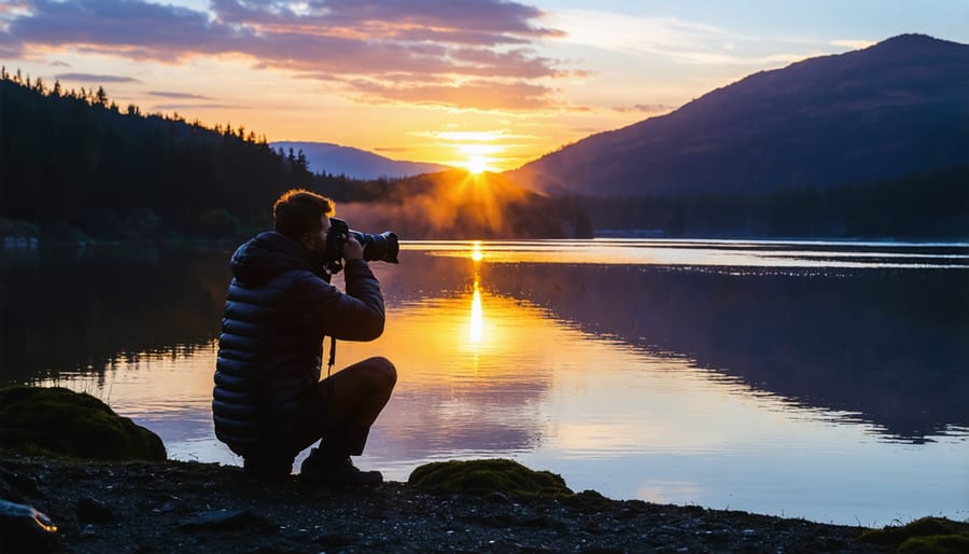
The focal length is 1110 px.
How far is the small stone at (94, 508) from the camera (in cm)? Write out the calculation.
Opposite edges: (75, 508), (113, 511)
Physical span: about 25.6 cm
Span in pixels = sqrt((113 - 75)^2 + (511 - 508)^2) = 38 px
Depth = focal length * physical span / span in pixels = 1110 * 25.6 / 38 = 747.8 cm
